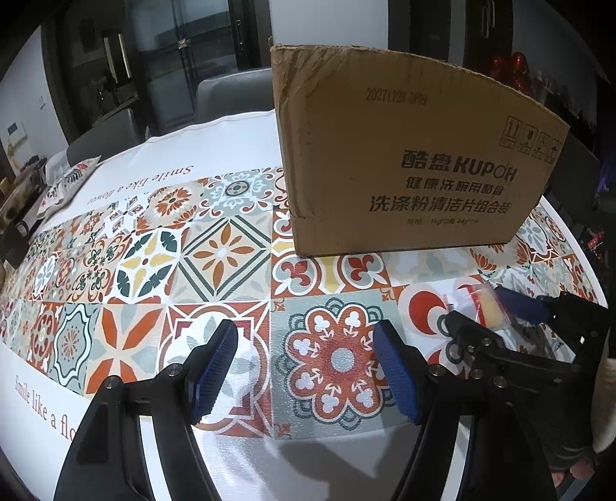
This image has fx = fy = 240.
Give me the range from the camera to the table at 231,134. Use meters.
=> 0.386 meters, roughly.
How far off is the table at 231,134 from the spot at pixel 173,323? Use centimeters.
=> Best guess: 36.7 centimeters.
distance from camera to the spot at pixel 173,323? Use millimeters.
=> Its depth is about 162 millimeters.
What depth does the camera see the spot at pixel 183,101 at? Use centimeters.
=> I'd say 105.0 centimeters.
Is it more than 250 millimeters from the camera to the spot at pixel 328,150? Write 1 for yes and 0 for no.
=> 0
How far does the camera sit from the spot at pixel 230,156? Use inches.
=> About 12.8 inches.
